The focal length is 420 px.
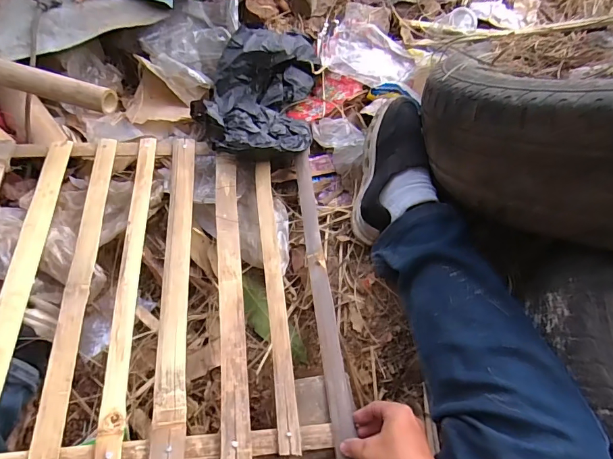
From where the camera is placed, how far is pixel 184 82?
0.874 meters

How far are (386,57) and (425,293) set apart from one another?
0.601 metres

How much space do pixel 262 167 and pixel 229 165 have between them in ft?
0.184

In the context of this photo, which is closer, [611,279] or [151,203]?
[611,279]

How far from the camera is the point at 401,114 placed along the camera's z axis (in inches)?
28.83

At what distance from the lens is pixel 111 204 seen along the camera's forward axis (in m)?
0.704

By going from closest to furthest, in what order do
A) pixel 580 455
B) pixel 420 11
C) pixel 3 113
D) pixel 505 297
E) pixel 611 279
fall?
pixel 580 455, pixel 611 279, pixel 505 297, pixel 3 113, pixel 420 11

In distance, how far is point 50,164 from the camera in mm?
703

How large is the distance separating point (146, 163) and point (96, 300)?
23.9cm

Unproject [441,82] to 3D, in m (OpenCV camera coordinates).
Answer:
(0.202, -0.221, 0.630)

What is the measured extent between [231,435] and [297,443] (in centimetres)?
7.6

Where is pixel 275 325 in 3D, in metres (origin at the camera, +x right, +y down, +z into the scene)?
(-0.042, 0.131, 0.573)

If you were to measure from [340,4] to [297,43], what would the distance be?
0.236 m

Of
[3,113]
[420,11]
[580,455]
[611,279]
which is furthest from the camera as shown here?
[420,11]

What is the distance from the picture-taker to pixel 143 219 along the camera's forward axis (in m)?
0.643

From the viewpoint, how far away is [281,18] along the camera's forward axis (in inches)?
38.67

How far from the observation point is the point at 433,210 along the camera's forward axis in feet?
2.065

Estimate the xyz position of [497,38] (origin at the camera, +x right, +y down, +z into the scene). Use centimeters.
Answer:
(35.3, -35.3, 77.8)

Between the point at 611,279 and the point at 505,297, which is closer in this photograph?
the point at 611,279

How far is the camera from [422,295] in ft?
1.874

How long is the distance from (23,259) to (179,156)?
0.283 meters

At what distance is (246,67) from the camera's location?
875 mm

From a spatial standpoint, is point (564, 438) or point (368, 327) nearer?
point (564, 438)
